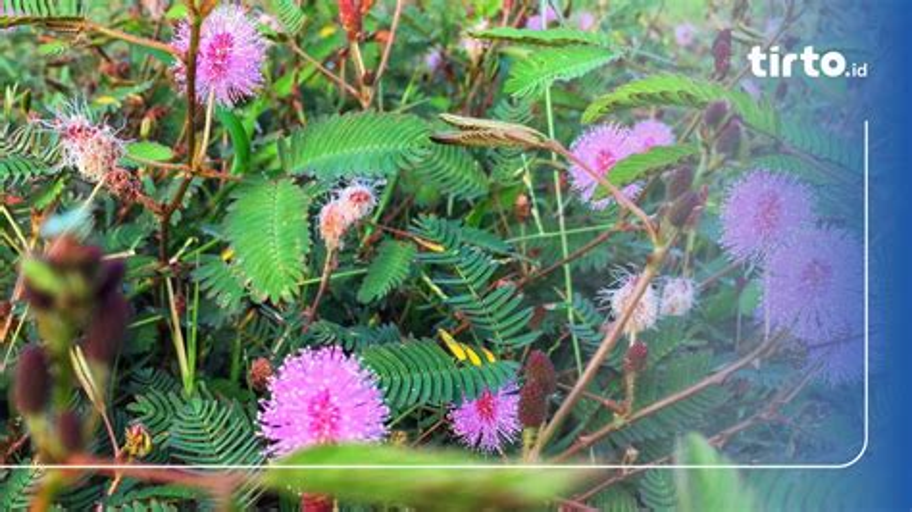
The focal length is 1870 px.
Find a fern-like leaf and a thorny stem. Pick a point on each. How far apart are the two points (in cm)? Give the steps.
Fern-like leaf: pixel (682, 99), depth ≈ 31.1 cm
Thorny stem: pixel (189, 129), depth ≈ 31.5 cm
Difference in the image plane ≈ 8.3 cm
Depth difference = 31.5 − 31.1 = 0.4 cm
Distance = √(difference in the image plane² + depth difference²) = √(8.3² + 0.4²) = 8.3 cm
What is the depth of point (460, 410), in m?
0.31
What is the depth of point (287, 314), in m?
0.32
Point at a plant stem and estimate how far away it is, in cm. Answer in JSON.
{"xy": [564, 235], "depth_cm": 33.5}
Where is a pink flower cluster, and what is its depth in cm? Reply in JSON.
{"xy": [322, 403], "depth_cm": 28.7}
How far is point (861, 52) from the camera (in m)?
0.31
